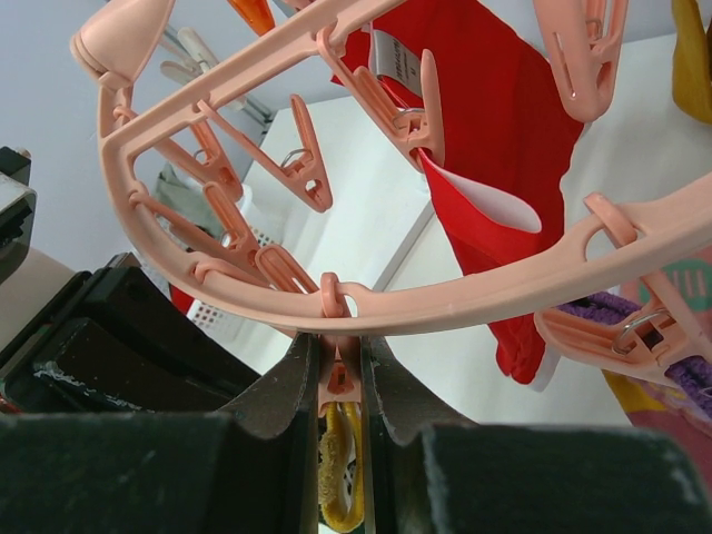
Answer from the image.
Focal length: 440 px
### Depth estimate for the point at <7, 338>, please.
About 0.148 meters

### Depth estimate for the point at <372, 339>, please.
About 0.122 meters

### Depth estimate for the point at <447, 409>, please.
About 0.078 meters

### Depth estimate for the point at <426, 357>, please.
About 0.451 meters

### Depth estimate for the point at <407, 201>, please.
About 0.558 meters

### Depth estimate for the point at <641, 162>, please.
About 0.398 meters

